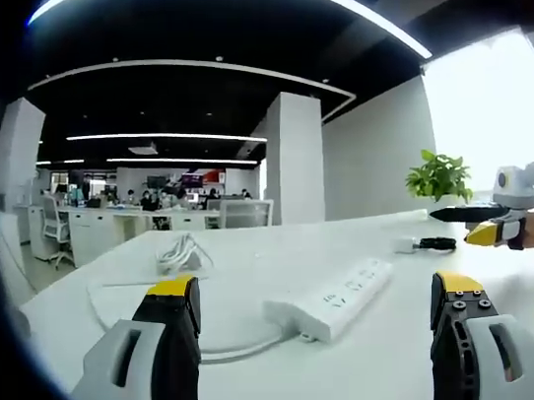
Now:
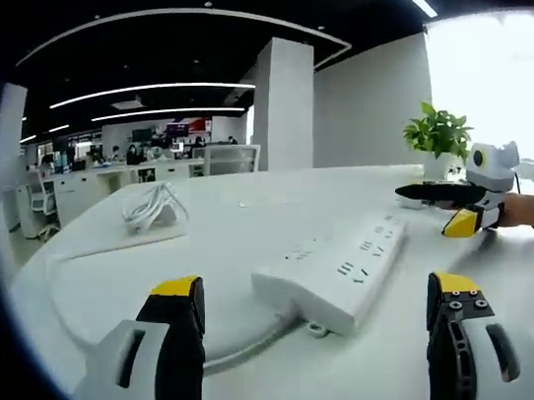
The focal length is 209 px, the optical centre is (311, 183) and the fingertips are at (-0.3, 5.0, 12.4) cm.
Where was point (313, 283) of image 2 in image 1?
[307, 306]
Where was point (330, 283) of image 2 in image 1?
[317, 305]
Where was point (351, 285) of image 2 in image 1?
[332, 308]
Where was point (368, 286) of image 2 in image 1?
[346, 310]
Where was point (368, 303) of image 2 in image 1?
[345, 322]
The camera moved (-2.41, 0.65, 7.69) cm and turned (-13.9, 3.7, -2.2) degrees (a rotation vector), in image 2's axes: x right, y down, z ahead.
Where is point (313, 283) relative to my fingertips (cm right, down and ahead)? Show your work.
Same point in image 1: (307, 306)
Lens distortion: too large to triangulate
Depth by eye: about 12.9 cm
Right of the camera: about 0.1 cm
Down from the camera: about 6.7 cm
From the fingertips = (right, down, depth) - fingertips = (0.1, 6.7, 12.9) - (-0.3, 5.0, 12.4) = (0.4, 1.7, 0.5) cm
Between the fingers? maybe
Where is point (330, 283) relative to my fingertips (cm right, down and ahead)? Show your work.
Same point in image 1: (317, 305)
Lens distortion: too large to triangulate
Depth by eye: about 13.2 cm
Right of the camera: about 1.3 cm
Down from the camera: about 6.9 cm
From the fingertips = (right, down, depth) - fingertips = (1.3, 6.9, 13.2) - (-0.3, 5.0, 12.4) = (1.6, 1.9, 0.8) cm
Between the fingers? no
